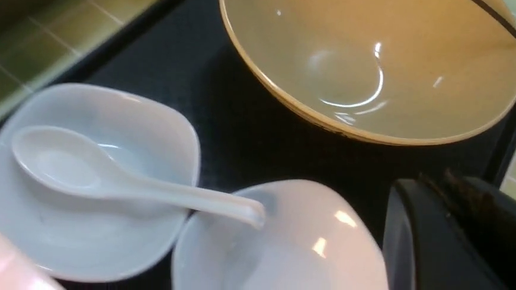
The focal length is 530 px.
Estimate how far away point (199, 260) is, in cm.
32.0
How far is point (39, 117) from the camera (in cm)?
35.1
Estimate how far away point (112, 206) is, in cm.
34.4
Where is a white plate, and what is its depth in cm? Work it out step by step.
Pixel: (313, 252)
Opposite edges: (180, 235), (371, 235)
Apparent size = 371 - 180 = 191 px
True size: about 12.4 cm
Distance = focal length * true size / apparent size = 530 * 12.4 / 191 = 34.4 cm
